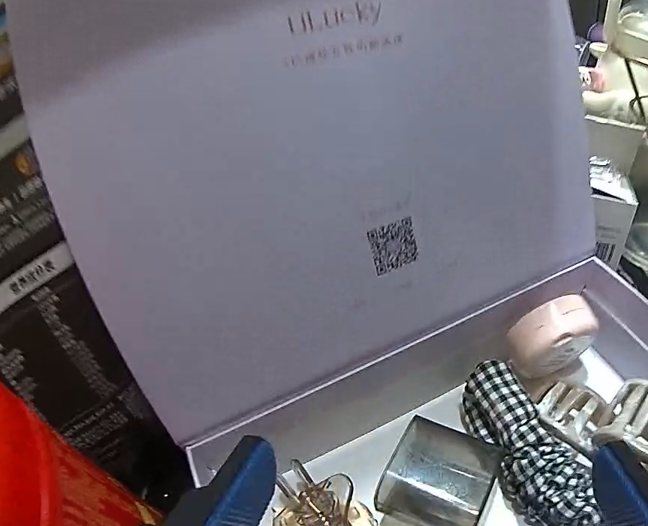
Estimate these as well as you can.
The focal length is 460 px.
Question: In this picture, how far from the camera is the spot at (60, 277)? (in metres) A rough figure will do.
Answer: Approx. 0.16m.

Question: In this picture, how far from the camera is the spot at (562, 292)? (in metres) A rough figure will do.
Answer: Approx. 0.22m.

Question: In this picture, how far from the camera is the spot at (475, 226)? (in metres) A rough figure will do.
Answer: Approx. 0.19m.

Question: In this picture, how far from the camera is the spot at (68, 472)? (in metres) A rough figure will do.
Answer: Approx. 0.11m.

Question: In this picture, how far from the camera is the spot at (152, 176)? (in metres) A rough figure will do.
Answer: Approx. 0.15m.

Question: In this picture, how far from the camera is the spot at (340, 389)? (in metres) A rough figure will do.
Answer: Approx. 0.19m.

